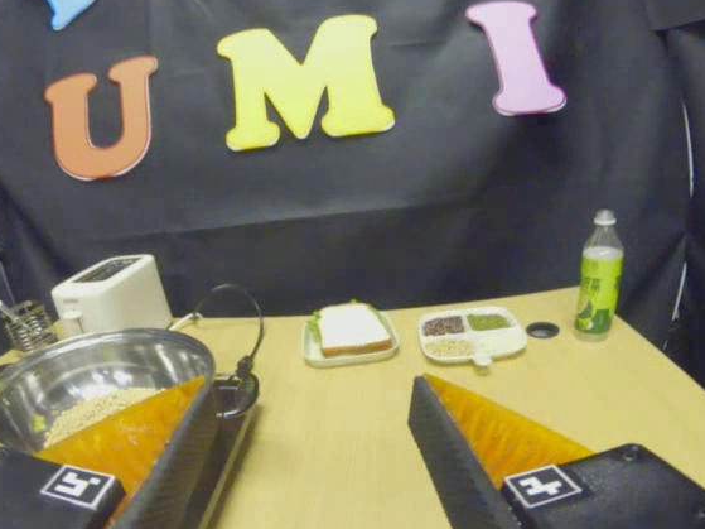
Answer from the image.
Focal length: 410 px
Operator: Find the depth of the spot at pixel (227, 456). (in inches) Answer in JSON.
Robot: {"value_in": 14.1}
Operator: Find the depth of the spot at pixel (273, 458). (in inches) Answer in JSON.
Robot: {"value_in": 15.6}
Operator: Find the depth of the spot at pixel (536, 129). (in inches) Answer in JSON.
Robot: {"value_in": 30.4}
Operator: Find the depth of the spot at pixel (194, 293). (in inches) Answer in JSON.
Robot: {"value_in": 35.2}
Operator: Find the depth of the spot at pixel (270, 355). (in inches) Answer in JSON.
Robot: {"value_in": 24.9}
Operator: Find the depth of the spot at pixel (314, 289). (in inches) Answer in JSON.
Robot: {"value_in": 35.4}
